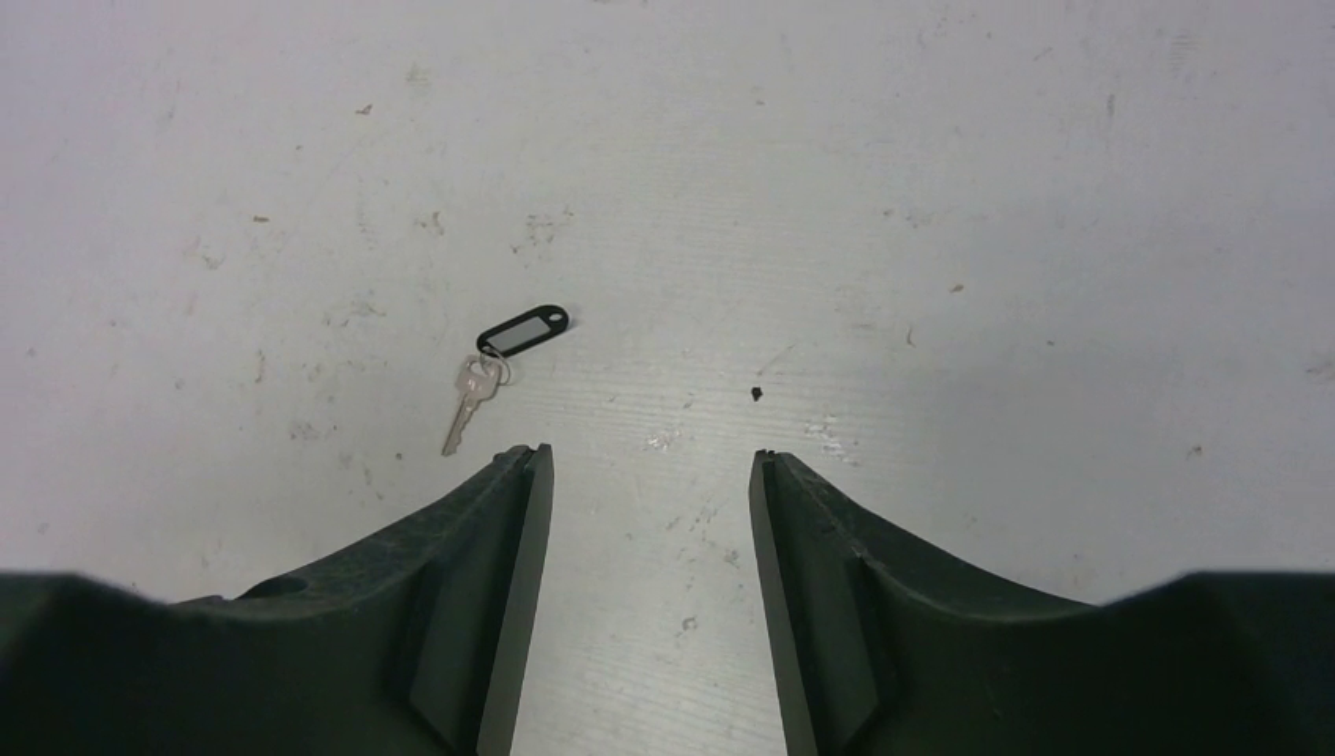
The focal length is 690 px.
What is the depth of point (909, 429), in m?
0.287
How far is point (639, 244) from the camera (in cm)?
33.9
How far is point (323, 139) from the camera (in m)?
0.412
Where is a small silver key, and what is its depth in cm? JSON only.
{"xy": [479, 374], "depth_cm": 35.0}
